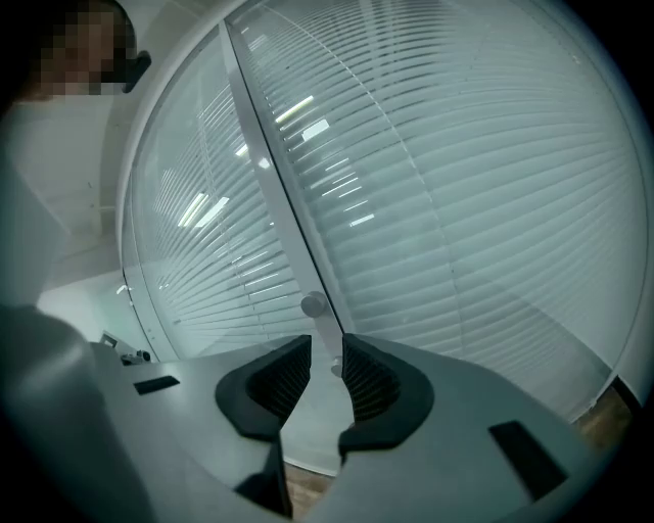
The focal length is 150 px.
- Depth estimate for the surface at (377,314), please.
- 0.191 metres
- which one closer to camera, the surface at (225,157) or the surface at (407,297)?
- the surface at (407,297)
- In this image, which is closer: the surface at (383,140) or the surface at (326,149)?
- the surface at (383,140)
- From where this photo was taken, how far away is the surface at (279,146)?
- 0.196 metres
